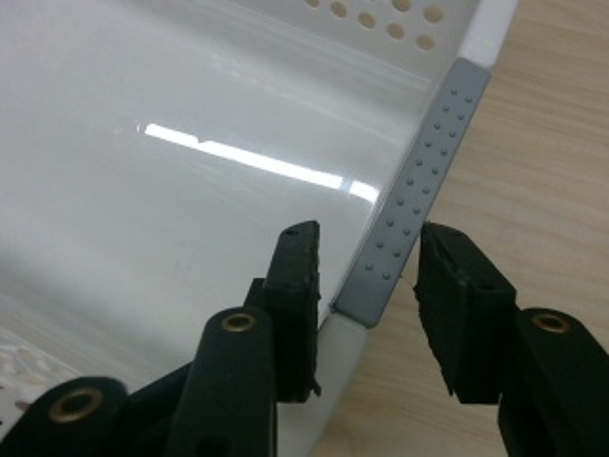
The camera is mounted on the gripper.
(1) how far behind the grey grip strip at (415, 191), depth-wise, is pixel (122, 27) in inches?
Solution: 5.2 in
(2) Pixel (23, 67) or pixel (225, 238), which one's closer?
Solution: Pixel (225, 238)
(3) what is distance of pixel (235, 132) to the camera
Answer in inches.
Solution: 8.0 in
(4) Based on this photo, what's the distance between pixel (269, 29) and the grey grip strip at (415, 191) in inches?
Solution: 6.1 in
